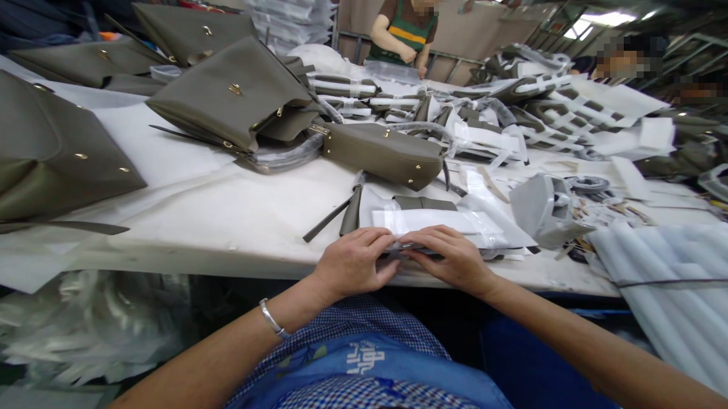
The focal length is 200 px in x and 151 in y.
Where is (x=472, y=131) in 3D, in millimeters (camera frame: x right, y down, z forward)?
(328, -293, 606)

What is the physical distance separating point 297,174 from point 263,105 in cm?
19.1

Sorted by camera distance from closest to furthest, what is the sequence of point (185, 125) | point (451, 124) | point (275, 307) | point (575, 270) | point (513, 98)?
point (275, 307) < point (185, 125) < point (575, 270) < point (451, 124) < point (513, 98)

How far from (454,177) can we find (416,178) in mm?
231

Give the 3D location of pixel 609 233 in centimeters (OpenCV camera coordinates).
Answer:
(49.6, 7.6, 42.8)

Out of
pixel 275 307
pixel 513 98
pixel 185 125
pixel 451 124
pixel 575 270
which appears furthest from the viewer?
pixel 513 98

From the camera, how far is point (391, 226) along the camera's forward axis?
355 mm

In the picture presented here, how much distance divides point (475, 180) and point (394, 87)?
95.9cm

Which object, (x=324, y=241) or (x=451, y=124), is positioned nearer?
(x=324, y=241)

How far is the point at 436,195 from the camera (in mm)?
500

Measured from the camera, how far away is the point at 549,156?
0.772 metres

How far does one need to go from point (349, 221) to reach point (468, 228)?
20.9 centimetres

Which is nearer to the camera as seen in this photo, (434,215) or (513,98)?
(434,215)

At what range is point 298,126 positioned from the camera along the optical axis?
440 mm

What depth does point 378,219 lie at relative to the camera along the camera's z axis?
0.362m

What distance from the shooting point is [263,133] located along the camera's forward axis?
0.443 m

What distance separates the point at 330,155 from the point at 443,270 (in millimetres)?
402

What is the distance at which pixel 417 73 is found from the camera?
1234mm

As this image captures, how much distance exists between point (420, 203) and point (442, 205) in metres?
0.047

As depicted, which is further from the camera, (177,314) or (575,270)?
(177,314)

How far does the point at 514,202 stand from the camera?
0.547 metres

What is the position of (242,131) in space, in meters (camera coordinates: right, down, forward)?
(-0.228, -0.181, 0.357)

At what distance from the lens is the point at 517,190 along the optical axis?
0.578 meters
